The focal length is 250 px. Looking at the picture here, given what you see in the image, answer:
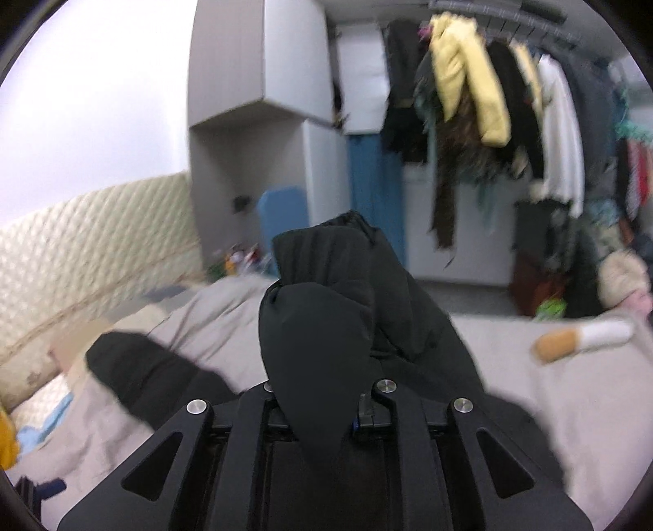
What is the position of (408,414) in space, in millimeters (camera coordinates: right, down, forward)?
(25, 41, 62)

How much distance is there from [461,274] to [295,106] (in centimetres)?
184.4

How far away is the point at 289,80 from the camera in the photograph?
90.3 cm

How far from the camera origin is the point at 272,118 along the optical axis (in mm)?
1097

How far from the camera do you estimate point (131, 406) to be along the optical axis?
13.57 inches

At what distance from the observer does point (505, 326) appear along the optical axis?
1.852ft

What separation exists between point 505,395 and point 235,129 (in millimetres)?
1593

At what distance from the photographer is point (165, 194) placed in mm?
883

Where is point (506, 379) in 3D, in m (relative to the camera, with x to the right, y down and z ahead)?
(0.392, 0.227, 0.398)

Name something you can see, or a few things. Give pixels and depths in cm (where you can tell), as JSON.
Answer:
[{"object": "packed clothes rail", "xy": [490, 102], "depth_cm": 61.3}, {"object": "cuff", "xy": [322, 327]}]

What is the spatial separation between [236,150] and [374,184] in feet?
3.471

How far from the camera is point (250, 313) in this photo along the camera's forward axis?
74.6cm

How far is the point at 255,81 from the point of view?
2.469 feet

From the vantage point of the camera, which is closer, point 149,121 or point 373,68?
point 149,121

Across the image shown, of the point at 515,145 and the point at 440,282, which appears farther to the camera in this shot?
the point at 440,282

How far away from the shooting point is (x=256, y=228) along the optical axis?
1.445 m

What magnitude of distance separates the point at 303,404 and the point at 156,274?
41.63 inches

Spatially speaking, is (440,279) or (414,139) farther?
(440,279)
